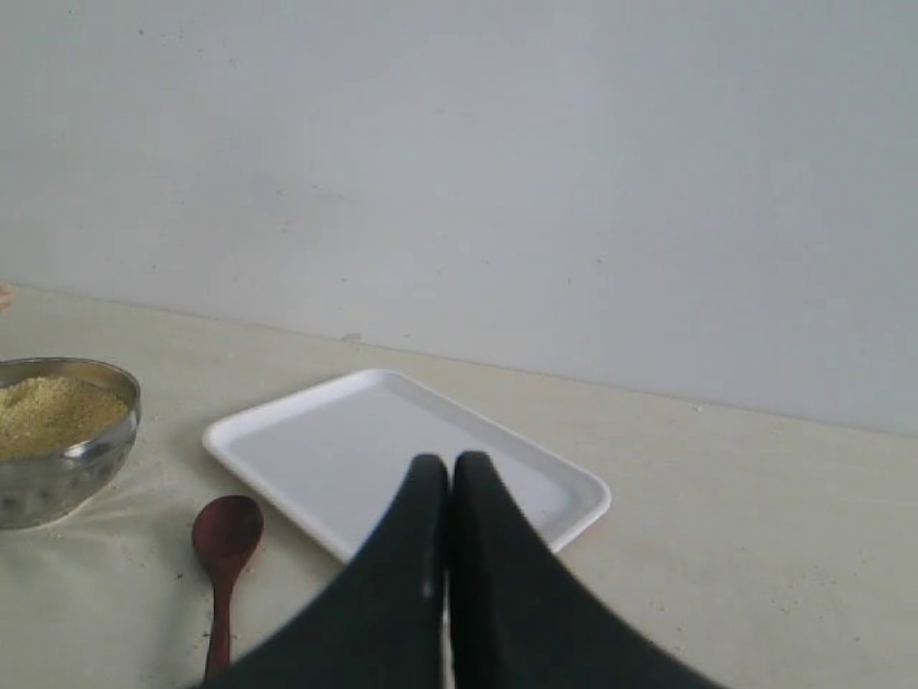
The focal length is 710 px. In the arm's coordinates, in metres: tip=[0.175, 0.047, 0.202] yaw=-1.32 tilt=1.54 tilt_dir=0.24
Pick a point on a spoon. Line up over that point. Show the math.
Spoon: pixel (227, 527)
Going straight down, the gripper lands: below the picture
Gap right in the picture ≈ -0.119 m
Gap up in the picture ≈ 0.254 m
Picture right, in the arm's axes = (cos(yaw), sin(yaw)) = (cos(-1.32), sin(-1.32)) = (0.248, -0.969)
Picture up, in the arm's axes = (-sin(yaw), cos(yaw)) = (0.969, 0.248)
Move = gap right × picture right + gap up × picture up = -0.119 × (0.248, -0.969) + 0.254 × (0.969, 0.248) = (0.217, 0.178) m
Target = tip + move = (0.175, 0.047) + (0.217, 0.178) = (0.392, 0.225) m
Length of the move = √(0.217² + 0.178²) = 0.281 m
Lined up before the move (within 0.02 m)? 0.281 ≥ 0.02, so no
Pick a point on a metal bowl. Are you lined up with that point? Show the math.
Metal bowl: pixel (43, 487)
Going straight down, the gripper lands: below the picture
Gap right in the picture ≈ -0.211 m
Gap up in the picture ≈ 0.233 m
Picture right, in the arm's axes = (cos(yaw), sin(yaw)) = (cos(-1.32), sin(-1.32)) = (0.248, -0.969)
Picture up, in the arm's axes = (-sin(yaw), cos(yaw)) = (0.969, 0.248)
Move = gap right × picture right + gap up × picture up = -0.211 × (0.248, -0.969) + 0.233 × (0.969, 0.248) = (0.173, 0.262) m
Target = tip + move = (0.175, 0.047) + (0.173, 0.262) = (0.348, 0.309) m
Length of the move = √(0.173² + 0.262²) = 0.314 m
Lined up (within 0.02 m)? 0.314 ≥ 0.02, so no
